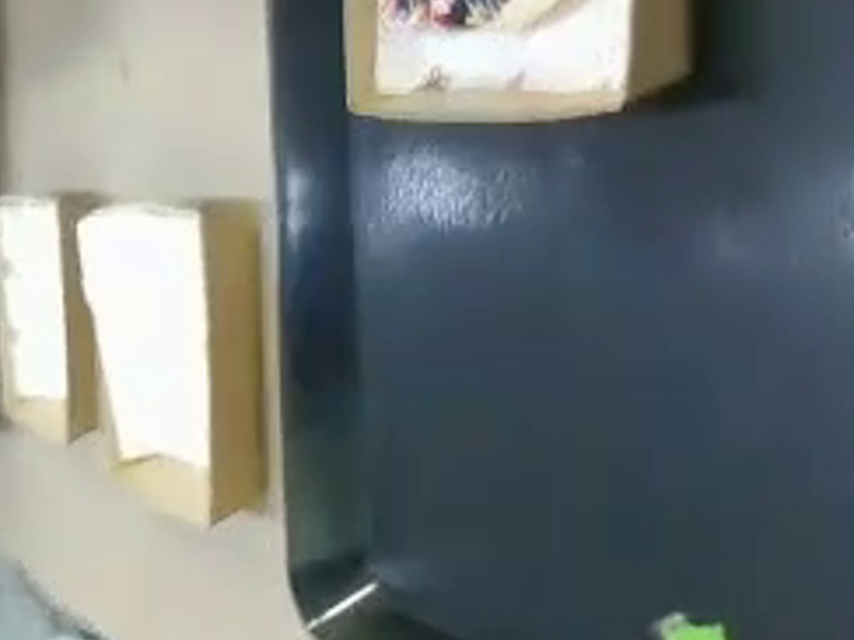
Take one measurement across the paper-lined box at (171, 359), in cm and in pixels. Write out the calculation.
Actual span ≈ 16.1 cm
Opposite edges: (168, 203), (175, 514)
Span in the image = √((175 - 168)² + (514 - 203)²) = 311 px
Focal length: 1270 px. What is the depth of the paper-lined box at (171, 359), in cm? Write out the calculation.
Distance = focal length × actual span / span in the image = 1270 × 16.1 / 311 = 65.7 cm
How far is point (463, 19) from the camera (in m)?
0.356
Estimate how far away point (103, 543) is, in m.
0.780
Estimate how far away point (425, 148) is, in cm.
44.0
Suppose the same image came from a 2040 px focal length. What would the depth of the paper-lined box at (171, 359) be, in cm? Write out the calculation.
Distance = focal length × actual span / span in the image = 2040 × 16.1 / 311 = 105.6 cm
